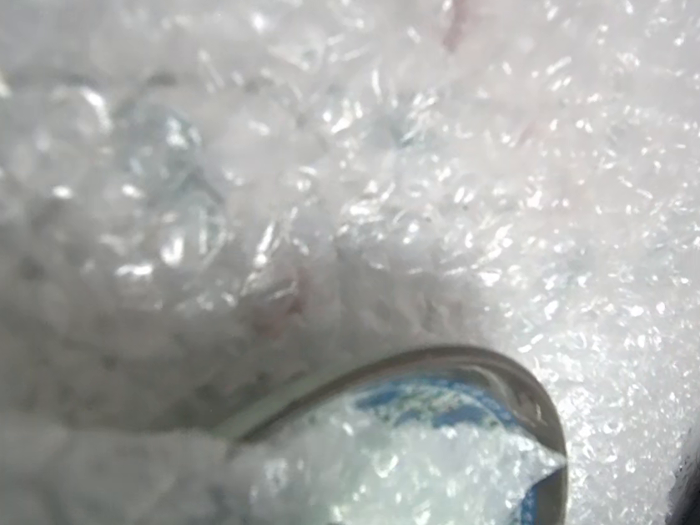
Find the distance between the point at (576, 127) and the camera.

Its depth is about 11.3 cm.

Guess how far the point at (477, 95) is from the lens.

The point at (477, 95) sits about 9.0 cm away.

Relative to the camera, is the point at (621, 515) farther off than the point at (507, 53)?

yes

